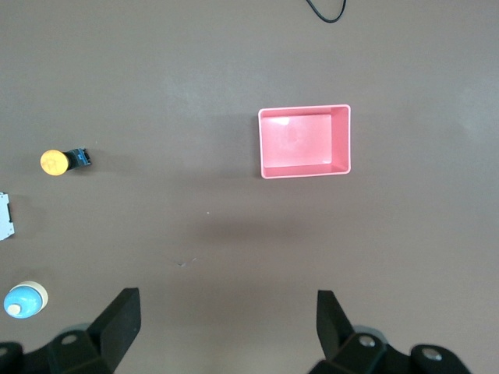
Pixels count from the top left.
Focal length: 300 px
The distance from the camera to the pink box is 54.6 centimetres.
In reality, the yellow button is 4.0 centimetres wide.
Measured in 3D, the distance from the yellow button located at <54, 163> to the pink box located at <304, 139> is 40.7 centimetres.
